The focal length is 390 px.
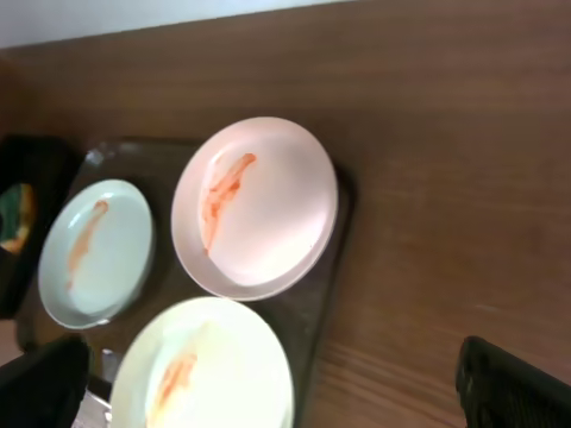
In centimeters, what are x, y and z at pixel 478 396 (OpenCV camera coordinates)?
(4.3, 4.1, 8.7)

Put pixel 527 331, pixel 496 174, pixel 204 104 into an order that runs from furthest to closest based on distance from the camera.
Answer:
pixel 204 104
pixel 496 174
pixel 527 331

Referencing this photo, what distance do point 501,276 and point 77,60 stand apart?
741 mm

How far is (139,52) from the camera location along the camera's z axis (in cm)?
60.8

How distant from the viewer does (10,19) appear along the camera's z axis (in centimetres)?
70.1

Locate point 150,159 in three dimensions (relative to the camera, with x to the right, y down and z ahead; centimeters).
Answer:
(-18.0, -7.2, 50.7)

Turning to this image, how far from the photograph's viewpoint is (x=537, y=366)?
277mm

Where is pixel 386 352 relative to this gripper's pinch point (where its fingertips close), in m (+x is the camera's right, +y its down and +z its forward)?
(0.086, 0.079, 0.223)

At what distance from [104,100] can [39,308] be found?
1.075ft

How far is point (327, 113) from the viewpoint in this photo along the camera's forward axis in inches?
16.56

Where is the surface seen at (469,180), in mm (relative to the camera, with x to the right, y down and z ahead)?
(158, -29, 338)

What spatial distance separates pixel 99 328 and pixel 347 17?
0.470 m

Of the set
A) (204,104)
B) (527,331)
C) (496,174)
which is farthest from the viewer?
(204,104)

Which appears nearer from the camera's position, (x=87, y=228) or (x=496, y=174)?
(x=496, y=174)

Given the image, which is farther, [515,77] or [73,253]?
[73,253]

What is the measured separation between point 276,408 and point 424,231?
0.199 metres

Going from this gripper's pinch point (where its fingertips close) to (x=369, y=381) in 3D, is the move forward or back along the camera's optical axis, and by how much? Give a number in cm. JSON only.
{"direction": "forward", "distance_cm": 22.0}

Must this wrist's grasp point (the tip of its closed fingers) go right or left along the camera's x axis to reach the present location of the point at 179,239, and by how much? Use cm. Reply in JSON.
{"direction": "left", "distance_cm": 11.1}

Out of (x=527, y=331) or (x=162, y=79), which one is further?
(x=162, y=79)

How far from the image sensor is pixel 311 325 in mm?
348

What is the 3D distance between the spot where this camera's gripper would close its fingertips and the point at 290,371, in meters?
0.266

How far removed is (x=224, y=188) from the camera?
42.2cm

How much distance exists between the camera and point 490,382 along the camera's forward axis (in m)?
0.082

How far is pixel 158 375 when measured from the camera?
14.94 inches

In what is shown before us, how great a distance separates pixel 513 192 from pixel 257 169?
235 millimetres

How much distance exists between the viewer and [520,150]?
0.330 metres

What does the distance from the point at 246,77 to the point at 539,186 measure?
0.342 m
